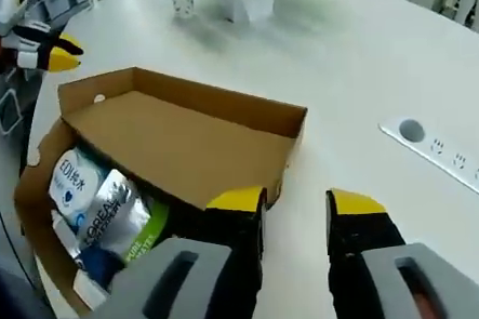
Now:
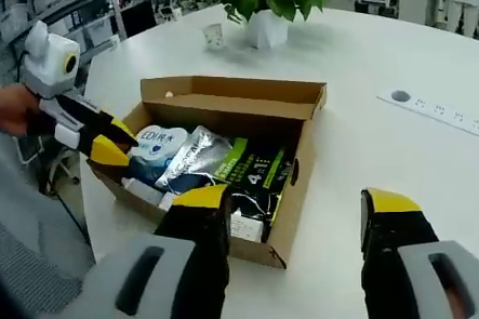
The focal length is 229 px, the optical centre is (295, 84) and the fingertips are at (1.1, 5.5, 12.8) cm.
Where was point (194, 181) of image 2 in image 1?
[102, 260]
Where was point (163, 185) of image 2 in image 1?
[75, 255]
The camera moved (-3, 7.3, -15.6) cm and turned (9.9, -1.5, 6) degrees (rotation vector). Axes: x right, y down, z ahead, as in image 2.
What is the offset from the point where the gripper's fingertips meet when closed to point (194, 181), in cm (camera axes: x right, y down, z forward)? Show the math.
Same point in image 1: (102, 260)
Lens distortion: too large to triangulate
Estimated depth ≈ 22.6 cm
Right of the camera ≈ -11.6 cm
Down from the camera ≈ 11.1 cm
From the fingertips = (right, down, depth) - fingertips = (-11.6, 11.1, 22.6) - (1.1, 5.5, 12.8) = (-12.7, 5.6, 9.8) cm
Between the fingers? no
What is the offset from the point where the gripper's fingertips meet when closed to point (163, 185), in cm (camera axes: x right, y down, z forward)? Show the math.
Same point in image 1: (75, 255)
Lens distortion: too large to triangulate
Estimated depth ≈ 21.6 cm
Right of the camera ≈ -15.4 cm
Down from the camera ≈ 11.8 cm
From the fingertips = (right, down, depth) - fingertips = (-15.4, 11.8, 21.6) - (1.1, 5.5, 12.8) = (-16.5, 6.3, 8.8) cm
Between the fingers? no
